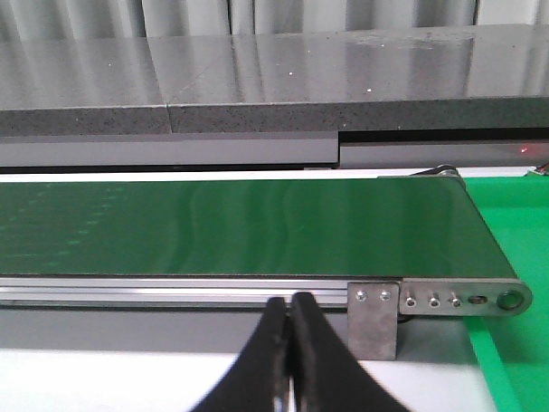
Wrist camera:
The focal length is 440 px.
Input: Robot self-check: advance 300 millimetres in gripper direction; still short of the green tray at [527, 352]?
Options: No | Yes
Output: No
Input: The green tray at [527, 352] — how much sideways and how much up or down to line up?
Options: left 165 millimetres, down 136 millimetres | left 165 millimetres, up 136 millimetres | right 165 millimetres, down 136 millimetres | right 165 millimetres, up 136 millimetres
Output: right 165 millimetres, down 136 millimetres
